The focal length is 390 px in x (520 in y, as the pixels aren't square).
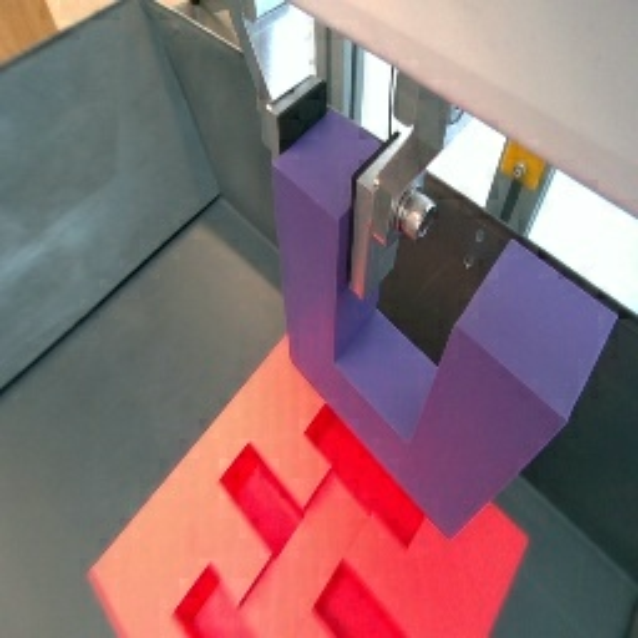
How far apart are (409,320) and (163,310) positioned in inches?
10.93

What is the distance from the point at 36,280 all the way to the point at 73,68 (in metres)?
0.189

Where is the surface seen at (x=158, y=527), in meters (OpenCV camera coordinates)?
(-0.118, 0.120, 0.296)

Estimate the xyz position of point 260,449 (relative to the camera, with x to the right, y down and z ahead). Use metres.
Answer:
(-0.042, 0.081, 0.319)

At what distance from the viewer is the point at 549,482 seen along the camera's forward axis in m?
0.335

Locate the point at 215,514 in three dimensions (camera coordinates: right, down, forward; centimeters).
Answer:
(-7.4, 11.3, 29.8)

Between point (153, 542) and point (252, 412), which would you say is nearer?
point (153, 542)

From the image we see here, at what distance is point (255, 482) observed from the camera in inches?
13.90

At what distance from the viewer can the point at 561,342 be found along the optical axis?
10.3 cm

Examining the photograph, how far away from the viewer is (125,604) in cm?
27.4

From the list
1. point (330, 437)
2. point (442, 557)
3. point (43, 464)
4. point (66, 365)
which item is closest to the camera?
point (442, 557)

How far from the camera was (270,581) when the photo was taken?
284 mm

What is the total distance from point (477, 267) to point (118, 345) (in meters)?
0.373

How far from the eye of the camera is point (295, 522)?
33.7 centimetres

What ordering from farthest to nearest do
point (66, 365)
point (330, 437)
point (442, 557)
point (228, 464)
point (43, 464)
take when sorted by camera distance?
point (66, 365)
point (43, 464)
point (330, 437)
point (228, 464)
point (442, 557)

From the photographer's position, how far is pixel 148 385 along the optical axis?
40.9 cm

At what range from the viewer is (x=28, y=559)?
0.339 m

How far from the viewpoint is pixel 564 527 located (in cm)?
33.3

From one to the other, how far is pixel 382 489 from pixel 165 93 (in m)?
0.441

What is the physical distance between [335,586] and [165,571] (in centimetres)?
13.0

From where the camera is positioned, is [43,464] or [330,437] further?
[43,464]

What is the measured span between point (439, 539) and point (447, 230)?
183 millimetres

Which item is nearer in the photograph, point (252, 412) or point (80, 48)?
point (252, 412)
